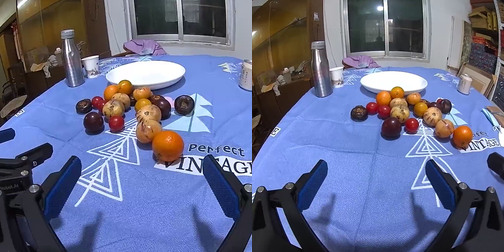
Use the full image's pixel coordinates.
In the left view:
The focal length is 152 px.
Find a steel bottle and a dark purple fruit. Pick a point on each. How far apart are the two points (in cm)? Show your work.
Steel bottle: pixel (72, 59), depth ≈ 47.8 cm
Dark purple fruit: pixel (93, 121), depth ≈ 27.3 cm
Gap across the image ≈ 26.4 cm
Depth gap = 47.8 - 27.3 = 20.5 cm
Distance = √(gap across the image² + depth gap²) = √(26.4² + 20.5²) = 33.4 cm
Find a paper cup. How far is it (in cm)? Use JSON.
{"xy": [91, 66], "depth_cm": 55.6}
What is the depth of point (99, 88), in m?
0.480
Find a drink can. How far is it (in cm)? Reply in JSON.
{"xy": [249, 75], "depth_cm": 36.1}
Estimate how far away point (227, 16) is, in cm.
117.8
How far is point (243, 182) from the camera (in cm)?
15.6
